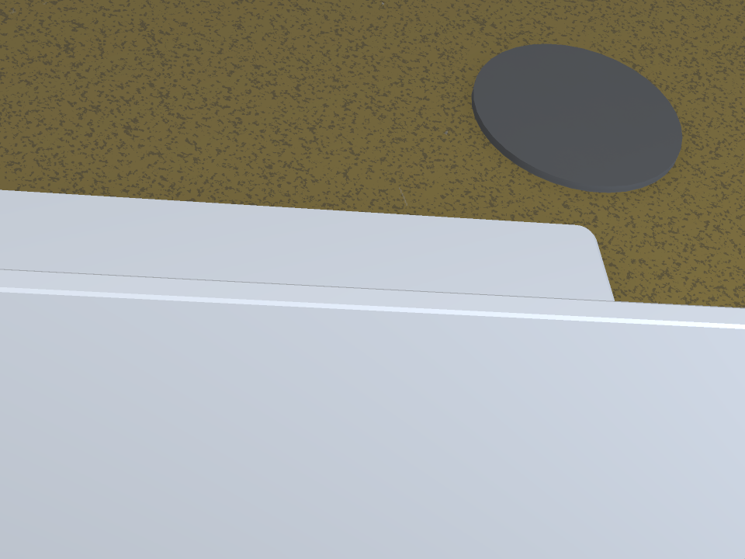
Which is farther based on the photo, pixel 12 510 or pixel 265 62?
pixel 265 62

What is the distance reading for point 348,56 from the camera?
3.466ft

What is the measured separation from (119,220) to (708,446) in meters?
0.296

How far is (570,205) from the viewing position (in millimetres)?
1012

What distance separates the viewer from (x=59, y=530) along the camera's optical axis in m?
0.743

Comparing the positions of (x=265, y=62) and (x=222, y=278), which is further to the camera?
(x=265, y=62)

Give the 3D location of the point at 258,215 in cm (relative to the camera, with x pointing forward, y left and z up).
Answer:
(94.5, 4.9, 2.7)

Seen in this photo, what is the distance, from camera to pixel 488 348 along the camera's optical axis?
26.63 inches

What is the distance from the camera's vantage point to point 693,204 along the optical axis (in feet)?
3.384

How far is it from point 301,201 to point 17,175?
0.407 ft

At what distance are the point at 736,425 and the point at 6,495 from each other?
0.789ft

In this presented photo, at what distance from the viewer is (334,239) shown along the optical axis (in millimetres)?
944

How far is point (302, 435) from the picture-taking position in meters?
0.708

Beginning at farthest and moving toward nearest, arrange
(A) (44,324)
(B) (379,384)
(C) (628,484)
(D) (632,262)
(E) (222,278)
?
(D) (632,262), (E) (222,278), (C) (628,484), (B) (379,384), (A) (44,324)

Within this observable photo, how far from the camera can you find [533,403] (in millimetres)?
706

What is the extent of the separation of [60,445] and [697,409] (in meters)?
0.205

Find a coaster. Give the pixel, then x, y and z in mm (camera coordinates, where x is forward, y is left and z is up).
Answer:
(576,118), at (1053, -97, 77)

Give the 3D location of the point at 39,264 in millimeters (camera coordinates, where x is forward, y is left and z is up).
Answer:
(896, 135, 6)
